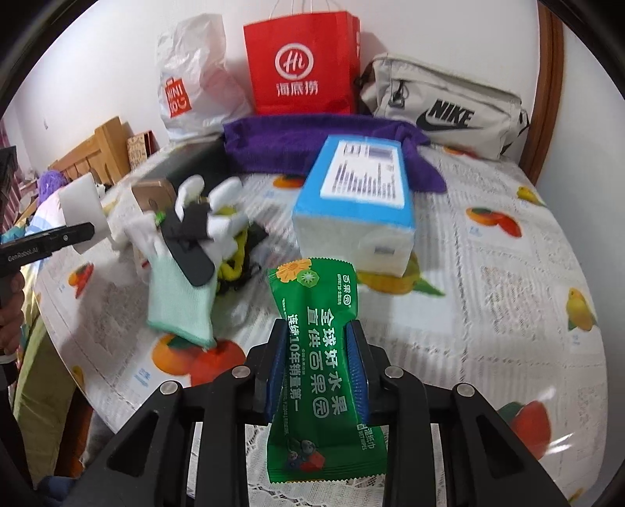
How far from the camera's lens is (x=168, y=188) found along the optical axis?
219 mm

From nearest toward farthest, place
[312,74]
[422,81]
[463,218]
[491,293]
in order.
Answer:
[491,293] < [463,218] < [422,81] < [312,74]

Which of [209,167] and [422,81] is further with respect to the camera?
[422,81]

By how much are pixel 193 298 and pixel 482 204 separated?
344 millimetres

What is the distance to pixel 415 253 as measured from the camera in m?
0.210

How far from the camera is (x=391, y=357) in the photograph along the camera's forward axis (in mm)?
148

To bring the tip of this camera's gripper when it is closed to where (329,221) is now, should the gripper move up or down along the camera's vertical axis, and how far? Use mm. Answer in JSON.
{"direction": "up", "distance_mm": 67}

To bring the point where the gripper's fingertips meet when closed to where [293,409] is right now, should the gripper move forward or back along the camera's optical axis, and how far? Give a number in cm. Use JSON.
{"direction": "back", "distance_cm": 3.7}

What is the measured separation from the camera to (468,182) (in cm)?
30.2

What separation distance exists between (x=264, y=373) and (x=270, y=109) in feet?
1.857

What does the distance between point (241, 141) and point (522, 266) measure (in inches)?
18.84

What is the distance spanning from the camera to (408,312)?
0.558 ft

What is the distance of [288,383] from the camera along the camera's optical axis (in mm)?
100

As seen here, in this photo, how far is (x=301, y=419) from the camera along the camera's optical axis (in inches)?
3.52

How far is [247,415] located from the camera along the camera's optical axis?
0.063m

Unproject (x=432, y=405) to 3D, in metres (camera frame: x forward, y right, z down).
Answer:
(0.063, 0.038, 0.046)

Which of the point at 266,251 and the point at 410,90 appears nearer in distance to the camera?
the point at 266,251

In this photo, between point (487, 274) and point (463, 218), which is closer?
point (487, 274)

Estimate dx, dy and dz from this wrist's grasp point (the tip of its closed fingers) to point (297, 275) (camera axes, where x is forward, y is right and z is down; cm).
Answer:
(0.7, -1.3, -3.1)

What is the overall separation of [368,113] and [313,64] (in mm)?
170

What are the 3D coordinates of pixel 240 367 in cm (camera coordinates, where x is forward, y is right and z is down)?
(7.7, -2.8, 3.7)

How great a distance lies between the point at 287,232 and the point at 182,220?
0.344 ft

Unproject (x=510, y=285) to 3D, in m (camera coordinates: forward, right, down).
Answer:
(0.178, 0.187, 0.019)

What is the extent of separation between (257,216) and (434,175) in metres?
0.233

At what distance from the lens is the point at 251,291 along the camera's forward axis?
189mm

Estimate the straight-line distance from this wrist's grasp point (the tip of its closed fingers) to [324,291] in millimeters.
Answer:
22

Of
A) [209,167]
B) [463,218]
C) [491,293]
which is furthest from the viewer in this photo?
[209,167]
